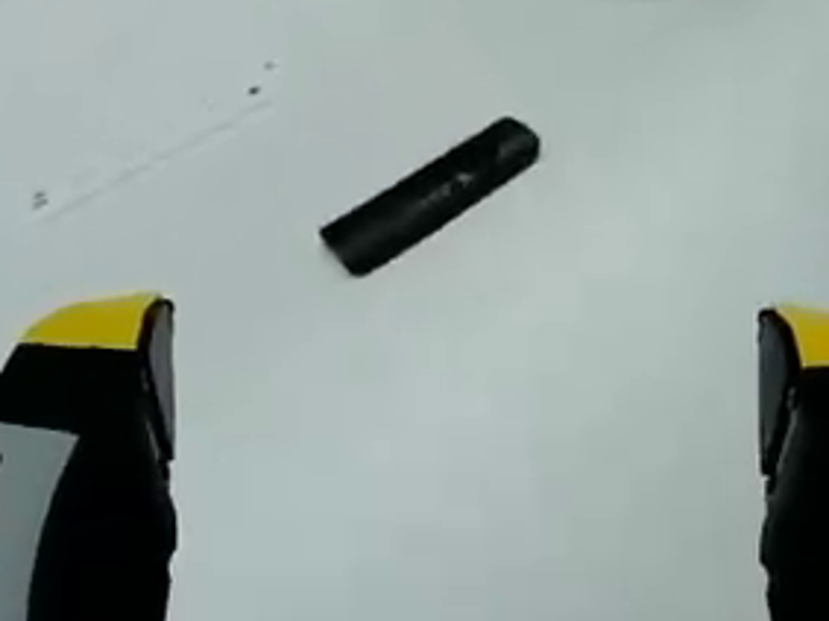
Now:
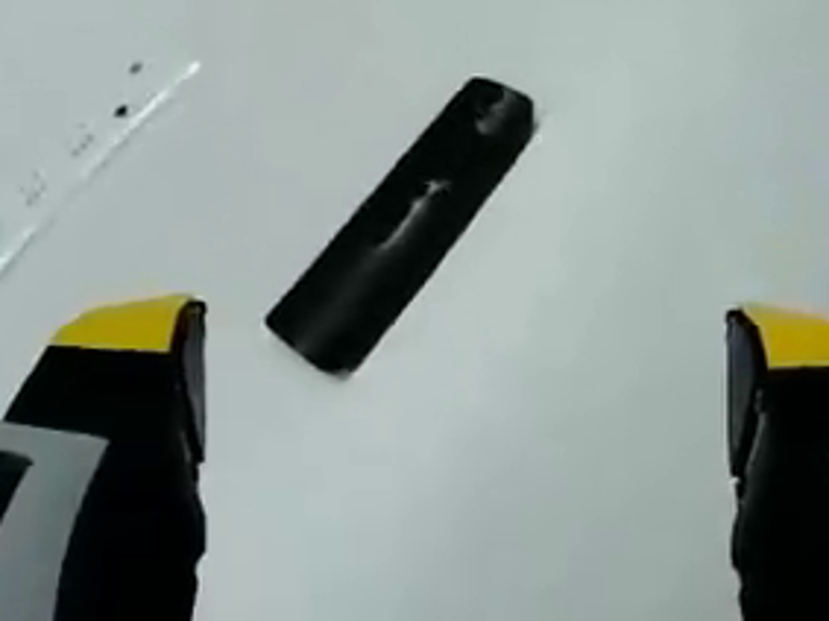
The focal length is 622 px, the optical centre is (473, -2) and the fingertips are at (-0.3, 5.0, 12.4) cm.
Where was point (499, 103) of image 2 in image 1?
[517, 138]
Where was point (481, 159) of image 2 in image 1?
[493, 170]
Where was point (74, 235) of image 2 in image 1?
[162, 183]
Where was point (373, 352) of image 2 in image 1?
[386, 271]
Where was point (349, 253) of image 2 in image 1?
[390, 205]
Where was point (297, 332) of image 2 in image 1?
[341, 242]
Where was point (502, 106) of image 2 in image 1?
[518, 140]
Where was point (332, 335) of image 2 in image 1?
[363, 251]
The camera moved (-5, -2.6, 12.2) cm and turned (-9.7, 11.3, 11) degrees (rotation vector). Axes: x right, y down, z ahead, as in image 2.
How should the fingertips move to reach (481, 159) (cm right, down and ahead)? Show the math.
In image 1: (493, 170)
Lens distortion: small
Without the rotation = (493, 170) rotated by (9.7, -11.3, -11) degrees = (393, 67)
Shift in y = 67 - 159 = -92 px
Pixels from centre = 67 - (-2) = 69 px
Depth = (focal length × move down - pixels from centre × move ahead) / shift = (622 × (-2.6) - 69 × 12.2) / (-92) = (-1617.2 - 841.8) / (-92) = -2459 / (-92) = 26.7 cm
Right of the camera ≈ 0.3 cm
Down from the camera ≈ 7.1 cm
Offset = (right, down, depth) - fingertips = (0.3, 7.1, 26.7) - (-0.3, 5.0, 12.4) = (0.6, 2.1, 14.3) cm
Would closing now pinch that exact spot? no
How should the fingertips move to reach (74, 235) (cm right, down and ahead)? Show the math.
In image 1: (162, 183)
Lens distortion: too large to triangulate
Depth by eye ≈ 25.6 cm
Right of the camera ≈ -20.7 cm
Down from the camera ≈ 12.3 cm
Offset = (right, down, depth) - fingertips = (-20.7, 12.3, 25.6) - (-0.3, 5.0, 12.4) = (-20.4, 7.3, 13.2) cm
Would closing now pinch that exact spot? no
